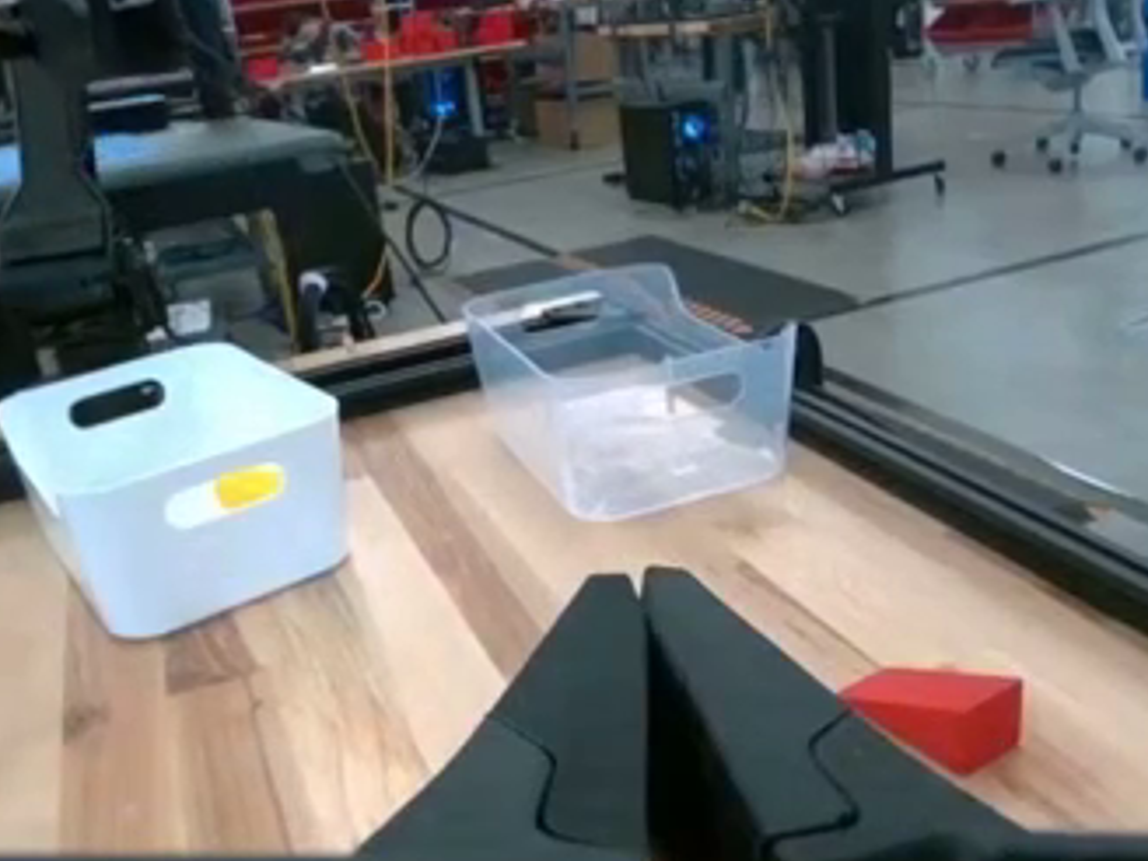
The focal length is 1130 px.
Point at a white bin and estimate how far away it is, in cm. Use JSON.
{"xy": [176, 533], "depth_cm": 51.5}
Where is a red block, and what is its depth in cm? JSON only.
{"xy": [939, 708], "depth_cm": 37.6}
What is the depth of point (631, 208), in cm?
517.3
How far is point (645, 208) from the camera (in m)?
5.149
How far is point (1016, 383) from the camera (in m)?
2.855
